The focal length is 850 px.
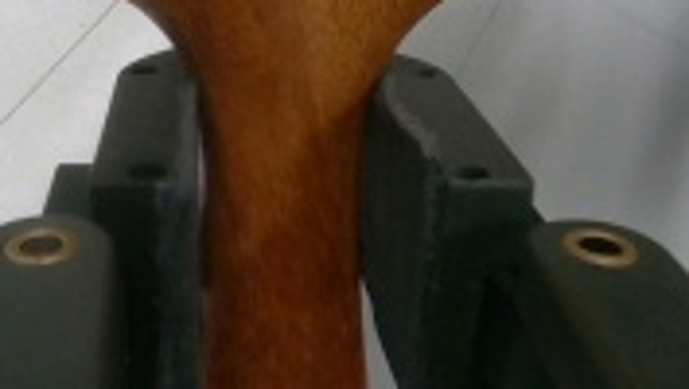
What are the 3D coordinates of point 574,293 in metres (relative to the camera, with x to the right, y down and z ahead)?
(0.019, 0.008, 0.075)

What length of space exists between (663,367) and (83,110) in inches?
6.79

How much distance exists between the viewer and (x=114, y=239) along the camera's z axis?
0.080 metres

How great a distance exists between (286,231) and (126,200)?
0.95 inches

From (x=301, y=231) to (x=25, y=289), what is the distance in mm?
38

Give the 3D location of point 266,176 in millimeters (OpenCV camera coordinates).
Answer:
(-10, -2, 100)

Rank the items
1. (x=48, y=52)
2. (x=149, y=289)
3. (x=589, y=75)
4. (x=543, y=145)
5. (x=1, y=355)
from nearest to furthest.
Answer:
(x=1, y=355) < (x=149, y=289) < (x=48, y=52) < (x=543, y=145) < (x=589, y=75)

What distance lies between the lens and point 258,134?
0.101 metres

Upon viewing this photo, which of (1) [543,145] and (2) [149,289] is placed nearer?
(2) [149,289]

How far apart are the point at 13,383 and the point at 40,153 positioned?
153 mm

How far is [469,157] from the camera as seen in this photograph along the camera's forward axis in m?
0.087

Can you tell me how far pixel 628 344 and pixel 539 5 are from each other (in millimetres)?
222

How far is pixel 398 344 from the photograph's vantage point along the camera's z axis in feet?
0.304

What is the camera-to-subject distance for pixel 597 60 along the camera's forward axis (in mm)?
271

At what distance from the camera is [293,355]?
0.308 feet

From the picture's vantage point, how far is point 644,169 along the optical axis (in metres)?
0.253

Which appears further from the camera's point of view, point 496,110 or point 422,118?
point 496,110

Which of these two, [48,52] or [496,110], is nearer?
[48,52]

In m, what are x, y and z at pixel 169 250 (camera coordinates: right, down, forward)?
(-0.017, 0.006, 0.081)

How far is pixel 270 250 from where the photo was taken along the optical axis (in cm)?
9.8

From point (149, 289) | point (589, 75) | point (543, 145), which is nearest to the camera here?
point (149, 289)

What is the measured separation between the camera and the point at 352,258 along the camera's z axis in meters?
0.102
